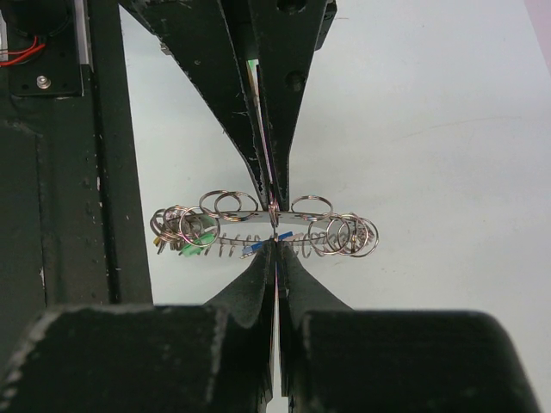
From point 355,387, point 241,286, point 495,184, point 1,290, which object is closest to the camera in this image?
point 355,387

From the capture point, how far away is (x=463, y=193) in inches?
19.57

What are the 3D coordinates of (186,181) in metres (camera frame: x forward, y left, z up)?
(0.403, 0.111, 0.032)

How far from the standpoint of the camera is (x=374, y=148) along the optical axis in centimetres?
47.7

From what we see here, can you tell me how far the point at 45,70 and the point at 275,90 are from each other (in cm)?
39.0

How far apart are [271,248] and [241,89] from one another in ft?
0.21

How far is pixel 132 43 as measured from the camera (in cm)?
42.7

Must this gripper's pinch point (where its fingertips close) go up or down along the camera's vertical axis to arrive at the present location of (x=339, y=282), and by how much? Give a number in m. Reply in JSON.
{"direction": "down", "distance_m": 0.075}

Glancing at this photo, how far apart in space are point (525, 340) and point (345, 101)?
418 mm

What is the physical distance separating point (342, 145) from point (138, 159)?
0.869ft

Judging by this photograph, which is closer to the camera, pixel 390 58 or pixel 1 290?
pixel 1 290

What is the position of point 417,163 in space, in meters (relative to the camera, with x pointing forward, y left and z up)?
(0.489, -0.201, 0.065)

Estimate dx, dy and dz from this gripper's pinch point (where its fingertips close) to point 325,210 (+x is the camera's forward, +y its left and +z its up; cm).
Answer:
(28.9, -6.0, 1.5)

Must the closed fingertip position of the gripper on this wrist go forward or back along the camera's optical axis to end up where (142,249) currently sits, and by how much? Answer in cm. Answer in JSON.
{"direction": "forward", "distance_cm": 22.9}

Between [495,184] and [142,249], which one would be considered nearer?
[142,249]

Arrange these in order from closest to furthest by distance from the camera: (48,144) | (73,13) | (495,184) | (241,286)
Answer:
(241,286) < (48,144) < (73,13) < (495,184)

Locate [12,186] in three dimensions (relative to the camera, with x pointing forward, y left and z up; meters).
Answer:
(0.354, 0.284, 0.024)

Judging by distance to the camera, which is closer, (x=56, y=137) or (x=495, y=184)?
(x=56, y=137)

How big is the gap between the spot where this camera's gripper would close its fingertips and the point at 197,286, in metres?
0.26

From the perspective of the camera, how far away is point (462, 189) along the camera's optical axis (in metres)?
0.50

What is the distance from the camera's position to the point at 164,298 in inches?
14.54

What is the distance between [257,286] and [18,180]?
0.38 m

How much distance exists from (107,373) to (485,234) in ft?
1.84

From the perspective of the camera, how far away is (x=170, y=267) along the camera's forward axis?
37.8 centimetres

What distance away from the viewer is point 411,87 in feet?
1.70

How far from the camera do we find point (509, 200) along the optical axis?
1.683 ft

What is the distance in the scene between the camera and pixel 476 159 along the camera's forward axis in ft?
1.70
